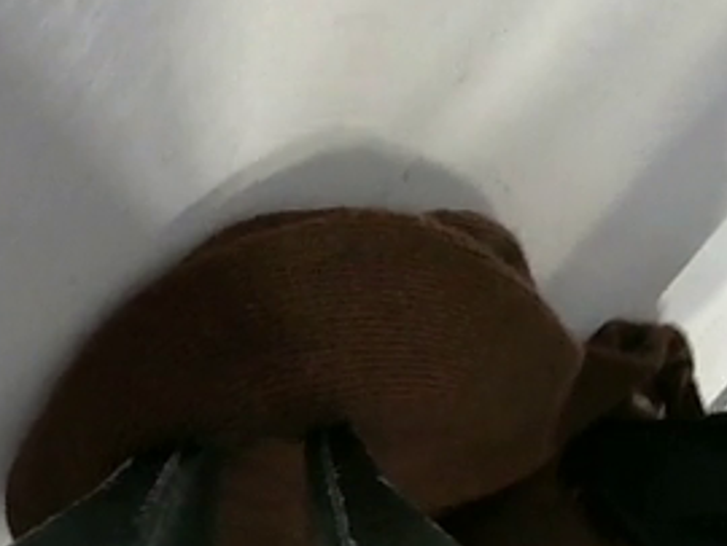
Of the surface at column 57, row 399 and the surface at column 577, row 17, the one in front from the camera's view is the surface at column 57, row 399.
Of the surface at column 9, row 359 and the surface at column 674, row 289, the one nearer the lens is the surface at column 9, row 359.
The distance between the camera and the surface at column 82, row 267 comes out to 11.8 cm.
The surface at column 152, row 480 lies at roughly 10.8 cm from the camera.
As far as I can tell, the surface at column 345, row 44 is 12.4 cm from the camera.
